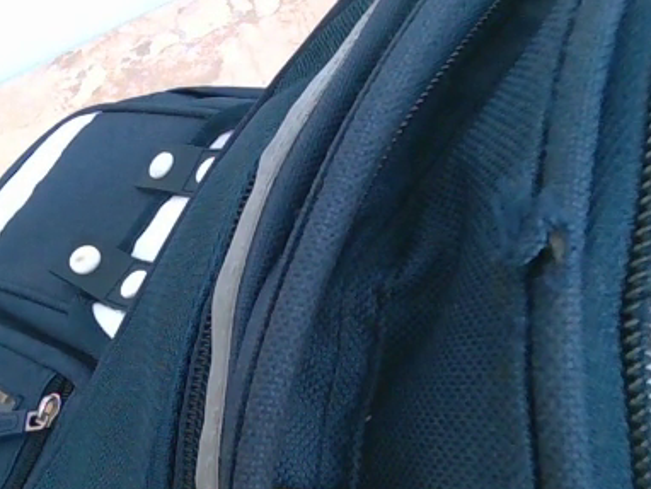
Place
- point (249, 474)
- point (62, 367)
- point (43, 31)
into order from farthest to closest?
1. point (43, 31)
2. point (62, 367)
3. point (249, 474)

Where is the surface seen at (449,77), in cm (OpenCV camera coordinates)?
(1.7, -2.4, 10.0)

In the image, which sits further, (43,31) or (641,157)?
(43,31)

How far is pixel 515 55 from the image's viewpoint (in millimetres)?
104

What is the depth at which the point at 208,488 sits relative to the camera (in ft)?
0.309

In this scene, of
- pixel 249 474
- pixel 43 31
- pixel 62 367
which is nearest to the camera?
pixel 249 474

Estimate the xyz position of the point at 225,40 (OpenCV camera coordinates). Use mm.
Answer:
(-85, -172, 568)

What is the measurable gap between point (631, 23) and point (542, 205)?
3.2 cm

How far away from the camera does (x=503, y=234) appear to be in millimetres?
92

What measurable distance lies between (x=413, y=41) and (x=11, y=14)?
538 mm

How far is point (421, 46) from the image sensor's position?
0.094 metres

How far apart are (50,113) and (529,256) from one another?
48.9 cm

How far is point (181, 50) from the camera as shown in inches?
21.98

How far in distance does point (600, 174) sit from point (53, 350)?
261 millimetres

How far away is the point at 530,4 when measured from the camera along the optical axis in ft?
0.345

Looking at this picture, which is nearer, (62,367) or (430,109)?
(430,109)

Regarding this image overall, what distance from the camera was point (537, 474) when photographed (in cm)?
8.0

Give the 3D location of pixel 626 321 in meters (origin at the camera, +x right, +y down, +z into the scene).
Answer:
(0.037, 0.010, 0.089)

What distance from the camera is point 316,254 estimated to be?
0.085m

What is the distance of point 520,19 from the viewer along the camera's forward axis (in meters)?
0.105
